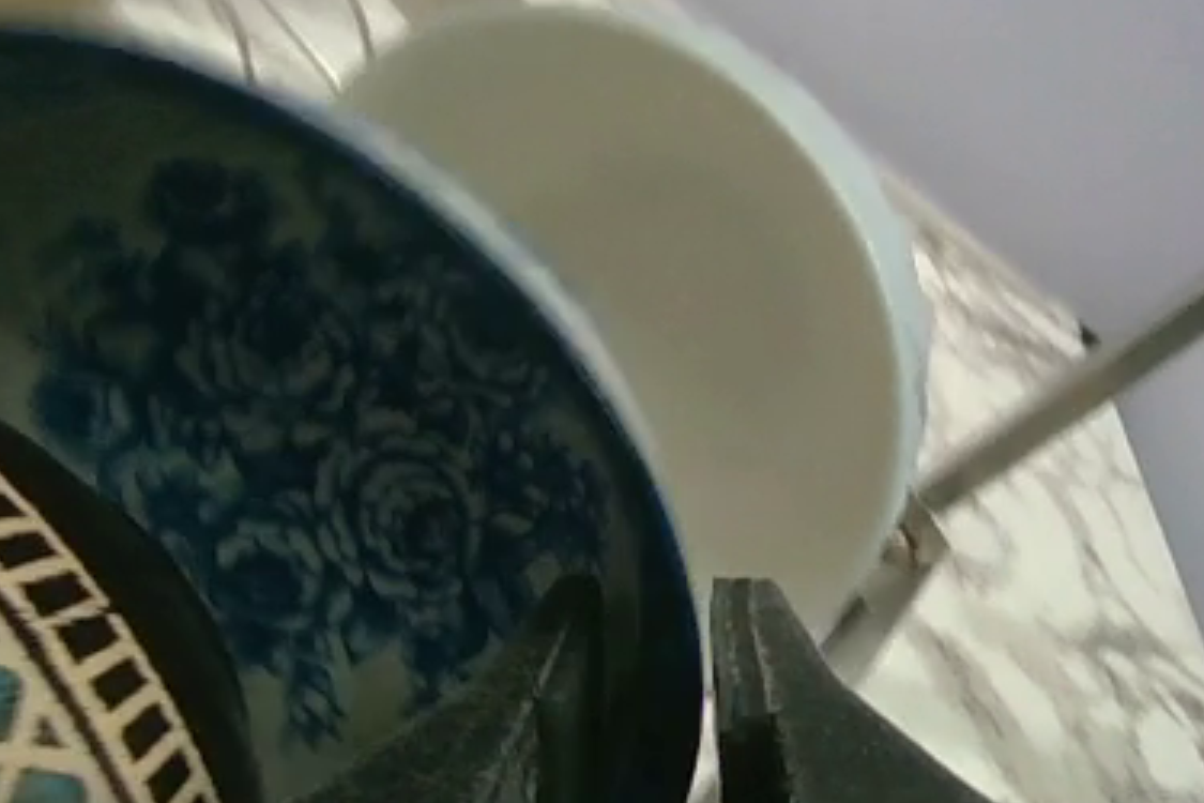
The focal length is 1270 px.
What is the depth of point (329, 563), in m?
0.135
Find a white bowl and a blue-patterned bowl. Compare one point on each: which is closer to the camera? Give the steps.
White bowl: at (730, 242), depth ≈ 19.2 cm
Blue-patterned bowl: at (232, 303), depth ≈ 12.8 cm
Comparison: 12.8 < 19.2
Closer to the camera: blue-patterned bowl
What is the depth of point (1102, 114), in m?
0.651
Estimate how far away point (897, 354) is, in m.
0.185
